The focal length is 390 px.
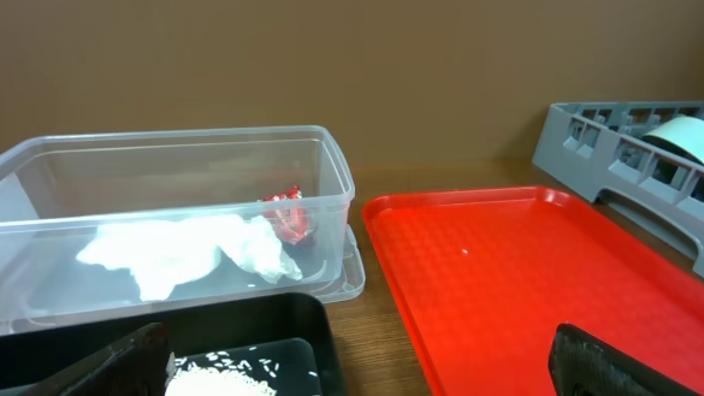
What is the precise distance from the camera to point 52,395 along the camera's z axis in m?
0.062

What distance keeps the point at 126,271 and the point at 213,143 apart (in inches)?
6.86

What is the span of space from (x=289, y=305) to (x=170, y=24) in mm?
409

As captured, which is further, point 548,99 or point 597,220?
point 548,99

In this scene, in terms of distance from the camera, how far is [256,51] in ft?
1.764

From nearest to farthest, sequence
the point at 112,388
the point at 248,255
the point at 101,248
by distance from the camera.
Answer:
1. the point at 112,388
2. the point at 101,248
3. the point at 248,255

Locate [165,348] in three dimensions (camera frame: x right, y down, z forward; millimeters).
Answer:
(-45, 37, 95)

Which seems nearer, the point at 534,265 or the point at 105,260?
the point at 105,260

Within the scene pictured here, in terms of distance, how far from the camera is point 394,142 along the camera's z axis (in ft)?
2.074

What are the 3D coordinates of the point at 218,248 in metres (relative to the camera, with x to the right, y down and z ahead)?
(-0.110, 0.042, 0.323)

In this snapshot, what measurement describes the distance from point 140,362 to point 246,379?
0.221 m

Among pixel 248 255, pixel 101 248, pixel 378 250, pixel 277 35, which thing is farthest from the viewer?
pixel 277 35

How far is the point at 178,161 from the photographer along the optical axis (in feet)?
1.458

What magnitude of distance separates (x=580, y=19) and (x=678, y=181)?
0.303 meters

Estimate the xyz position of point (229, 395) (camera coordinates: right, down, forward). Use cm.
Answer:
(-8.5, 13.6, 26.8)

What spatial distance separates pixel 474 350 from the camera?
30.6 cm

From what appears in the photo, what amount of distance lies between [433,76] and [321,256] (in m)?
0.376

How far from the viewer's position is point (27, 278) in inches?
11.73

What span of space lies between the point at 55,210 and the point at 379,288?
13.98 inches

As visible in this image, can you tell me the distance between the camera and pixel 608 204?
1.731 feet

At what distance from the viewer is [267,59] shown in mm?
545

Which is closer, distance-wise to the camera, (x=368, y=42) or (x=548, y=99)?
(x=368, y=42)

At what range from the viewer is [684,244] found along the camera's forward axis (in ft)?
1.409
